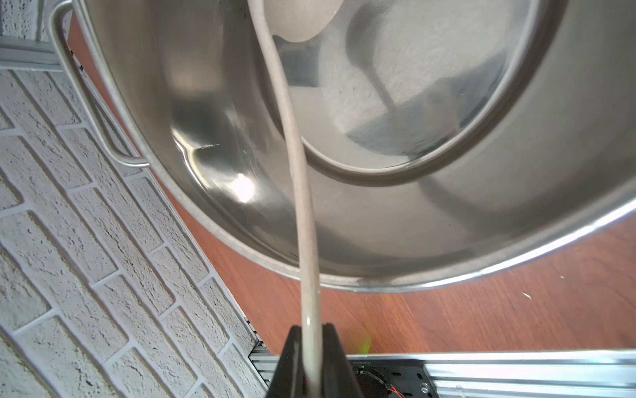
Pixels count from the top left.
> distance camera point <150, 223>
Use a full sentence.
The distance from the camera to point <150, 223> comes out to 480 millimeters.
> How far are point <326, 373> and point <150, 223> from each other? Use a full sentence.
distance from point <326, 373> to point <150, 223> is roughly 545 millimeters
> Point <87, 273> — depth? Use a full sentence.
The camera is separated from point <87, 273> by 380 millimeters.
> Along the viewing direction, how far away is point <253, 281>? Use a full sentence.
In this image, the depth of point <253, 281> is roughly 434 millimeters.
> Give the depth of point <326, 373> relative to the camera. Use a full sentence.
In camera coordinates, point <326, 373> has a depth of 67 millimeters.
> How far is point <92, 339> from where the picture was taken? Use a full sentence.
The depth of point <92, 339> is 358 millimeters.
